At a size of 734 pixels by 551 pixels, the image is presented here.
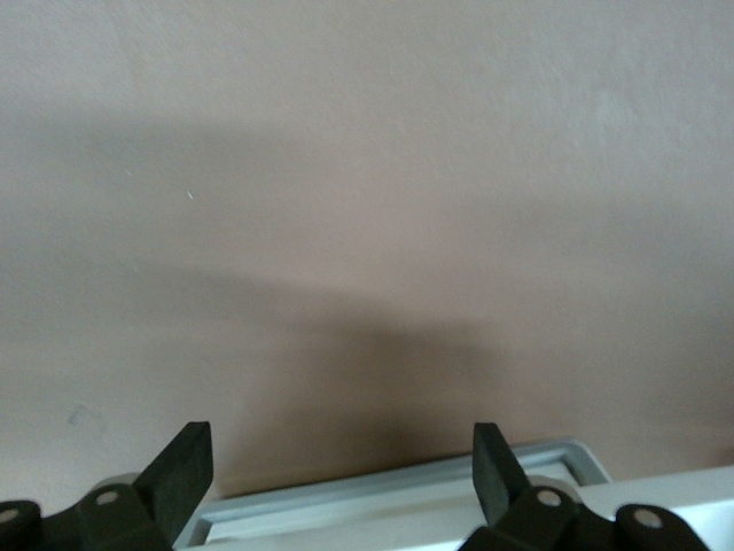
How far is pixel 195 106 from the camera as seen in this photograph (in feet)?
0.772

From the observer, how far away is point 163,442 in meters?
0.314

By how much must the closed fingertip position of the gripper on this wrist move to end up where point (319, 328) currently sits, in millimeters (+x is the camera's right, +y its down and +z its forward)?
(-22, -32, 117)

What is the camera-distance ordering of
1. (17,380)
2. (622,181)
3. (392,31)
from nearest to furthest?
(392,31) → (622,181) → (17,380)

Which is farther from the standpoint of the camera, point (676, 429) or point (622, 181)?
point (676, 429)

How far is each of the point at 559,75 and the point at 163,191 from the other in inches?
8.78

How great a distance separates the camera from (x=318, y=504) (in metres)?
0.307

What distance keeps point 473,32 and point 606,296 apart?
0.559 feet

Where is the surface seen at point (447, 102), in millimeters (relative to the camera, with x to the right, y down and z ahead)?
(41, -93, 233)

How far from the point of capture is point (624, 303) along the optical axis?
272 millimetres

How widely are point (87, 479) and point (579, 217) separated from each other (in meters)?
0.384

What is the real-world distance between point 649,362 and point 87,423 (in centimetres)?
38.3

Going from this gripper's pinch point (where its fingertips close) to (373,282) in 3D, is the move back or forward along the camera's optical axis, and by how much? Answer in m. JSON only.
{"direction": "forward", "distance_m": 0.105}

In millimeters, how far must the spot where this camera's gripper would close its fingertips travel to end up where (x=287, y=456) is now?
173

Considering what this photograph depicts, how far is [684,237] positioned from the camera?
0.842 ft

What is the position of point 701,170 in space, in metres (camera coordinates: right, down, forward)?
(0.182, -0.061, 0.243)

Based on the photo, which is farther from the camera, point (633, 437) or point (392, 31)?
point (633, 437)

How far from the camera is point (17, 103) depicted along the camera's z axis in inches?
9.29

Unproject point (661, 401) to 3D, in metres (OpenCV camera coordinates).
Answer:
(0.195, 0.081, 0.296)

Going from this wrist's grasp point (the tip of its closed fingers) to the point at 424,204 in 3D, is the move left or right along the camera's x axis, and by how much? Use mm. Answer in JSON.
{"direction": "right", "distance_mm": 41}

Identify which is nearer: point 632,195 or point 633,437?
point 632,195

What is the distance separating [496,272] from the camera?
0.266 metres

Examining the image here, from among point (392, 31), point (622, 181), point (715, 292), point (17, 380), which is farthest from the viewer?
point (17, 380)

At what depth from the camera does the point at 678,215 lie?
252mm

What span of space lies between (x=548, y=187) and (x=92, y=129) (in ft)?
0.831

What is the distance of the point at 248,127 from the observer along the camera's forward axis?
239mm

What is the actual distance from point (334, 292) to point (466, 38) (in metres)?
0.155
